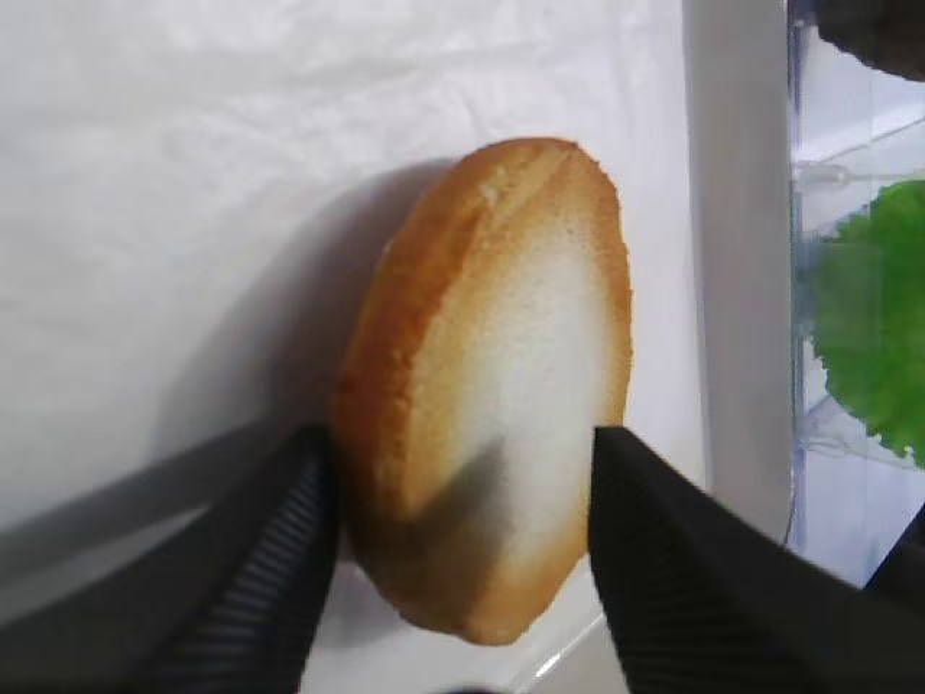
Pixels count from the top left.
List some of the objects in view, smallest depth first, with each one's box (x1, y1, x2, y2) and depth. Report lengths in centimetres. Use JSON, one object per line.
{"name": "green lettuce", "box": [812, 181, 925, 457], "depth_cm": 25.2}
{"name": "clear plastic container", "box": [789, 3, 925, 584], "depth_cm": 27.2}

